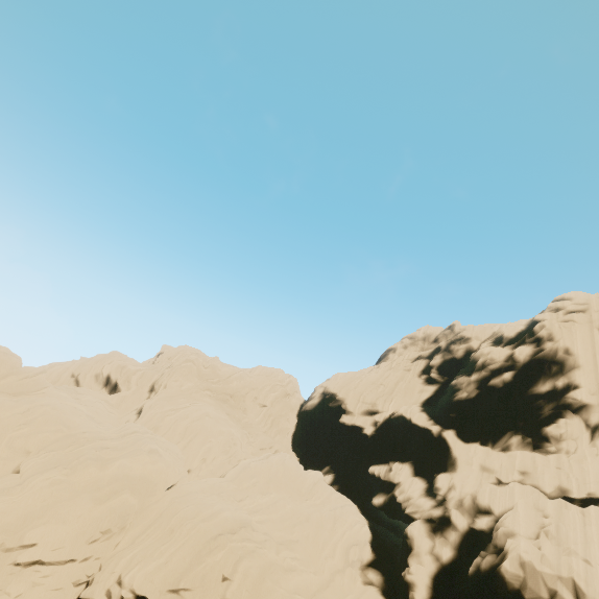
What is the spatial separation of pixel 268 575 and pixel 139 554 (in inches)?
331

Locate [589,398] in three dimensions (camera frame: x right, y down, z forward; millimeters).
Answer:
(23398, 8134, 27549)

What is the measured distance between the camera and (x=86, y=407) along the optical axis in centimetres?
3295

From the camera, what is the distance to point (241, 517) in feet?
77.6

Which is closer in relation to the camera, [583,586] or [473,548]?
[583,586]

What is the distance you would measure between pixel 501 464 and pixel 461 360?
1627 centimetres

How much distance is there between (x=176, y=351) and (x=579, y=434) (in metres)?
54.3

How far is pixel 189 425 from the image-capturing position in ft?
112

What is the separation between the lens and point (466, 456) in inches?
1156

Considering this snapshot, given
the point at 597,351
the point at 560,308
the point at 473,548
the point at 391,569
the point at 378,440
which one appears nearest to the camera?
the point at 473,548

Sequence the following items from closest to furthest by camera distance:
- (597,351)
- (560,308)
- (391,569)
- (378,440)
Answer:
(391,569) < (597,351) < (560,308) < (378,440)

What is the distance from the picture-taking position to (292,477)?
33.1 metres

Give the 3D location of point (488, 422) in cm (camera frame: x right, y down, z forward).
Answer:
(1759, 1159, 3136)

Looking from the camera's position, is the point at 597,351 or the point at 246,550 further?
the point at 597,351

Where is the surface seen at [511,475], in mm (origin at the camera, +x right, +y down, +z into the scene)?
(16664, 13977, 26423)

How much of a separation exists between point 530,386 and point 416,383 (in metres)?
15.5

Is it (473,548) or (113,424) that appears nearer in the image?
(473,548)

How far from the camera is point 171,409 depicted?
3563cm

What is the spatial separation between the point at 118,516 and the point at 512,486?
1087 inches

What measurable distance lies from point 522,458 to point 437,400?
11891 millimetres

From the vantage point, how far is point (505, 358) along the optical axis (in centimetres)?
3281

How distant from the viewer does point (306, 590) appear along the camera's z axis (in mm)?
23572

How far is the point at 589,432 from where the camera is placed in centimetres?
2744
